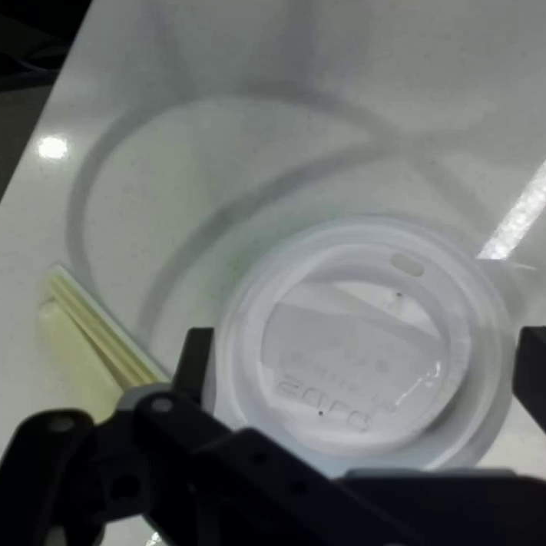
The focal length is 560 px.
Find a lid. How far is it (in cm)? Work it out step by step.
Position in the image: (347, 337)
Edge pixels: (251, 272), (445, 410)
Span in the image = sqrt((445 - 251)**2 + (410 - 272)**2) = 238 px
Real span ~ 8.0 cm
Distance from the camera = focal length * real span / span in the image = 560 * 8.0 / 238 = 18.8 cm
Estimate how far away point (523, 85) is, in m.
0.17
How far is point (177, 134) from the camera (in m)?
0.18
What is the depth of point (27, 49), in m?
0.80
